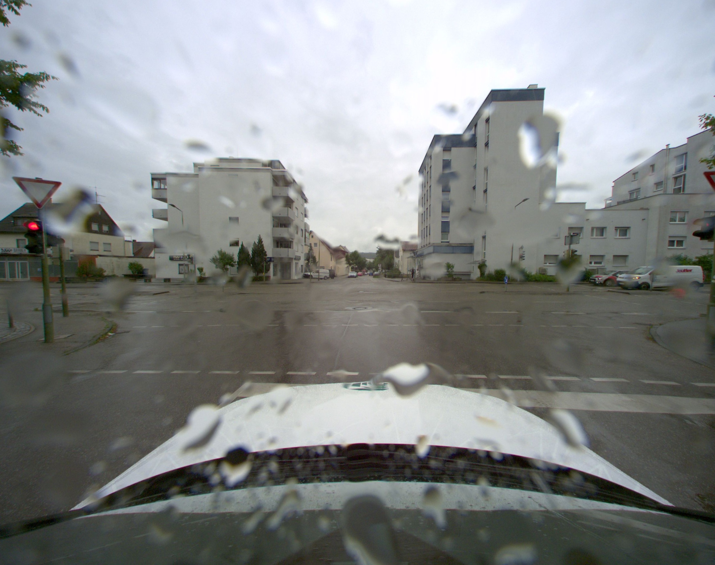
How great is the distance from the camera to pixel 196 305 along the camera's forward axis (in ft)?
49.4

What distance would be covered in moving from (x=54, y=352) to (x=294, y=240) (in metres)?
35.5

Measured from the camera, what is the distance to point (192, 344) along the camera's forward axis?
6.71 m

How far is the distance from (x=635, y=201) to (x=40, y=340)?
166 ft

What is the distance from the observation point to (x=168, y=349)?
6306 mm

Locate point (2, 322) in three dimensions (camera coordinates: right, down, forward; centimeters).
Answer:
(-1354, 156, 1007)

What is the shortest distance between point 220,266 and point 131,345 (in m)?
28.5

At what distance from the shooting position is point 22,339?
740cm

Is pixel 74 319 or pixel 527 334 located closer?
pixel 527 334

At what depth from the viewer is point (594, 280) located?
25.0 meters

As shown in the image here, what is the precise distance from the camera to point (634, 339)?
23.1ft

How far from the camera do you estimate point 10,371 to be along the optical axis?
483 cm

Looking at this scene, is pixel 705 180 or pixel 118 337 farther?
pixel 118 337

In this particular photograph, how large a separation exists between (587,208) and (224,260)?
43.6 m

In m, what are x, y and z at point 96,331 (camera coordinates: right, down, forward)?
(-8.56, 1.61, 8.60)

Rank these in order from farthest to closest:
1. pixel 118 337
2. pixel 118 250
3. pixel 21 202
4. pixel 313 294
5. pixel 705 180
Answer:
1. pixel 118 250
2. pixel 313 294
3. pixel 118 337
4. pixel 21 202
5. pixel 705 180

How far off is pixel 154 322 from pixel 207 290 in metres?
11.0

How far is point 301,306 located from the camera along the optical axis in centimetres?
1435

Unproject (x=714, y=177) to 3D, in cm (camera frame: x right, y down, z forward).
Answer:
(800, -231, 608)

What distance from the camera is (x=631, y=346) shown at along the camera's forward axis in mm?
6257

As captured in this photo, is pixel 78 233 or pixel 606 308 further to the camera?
pixel 78 233

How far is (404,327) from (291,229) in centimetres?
3253

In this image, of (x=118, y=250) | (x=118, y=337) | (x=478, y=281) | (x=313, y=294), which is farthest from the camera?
(x=118, y=250)
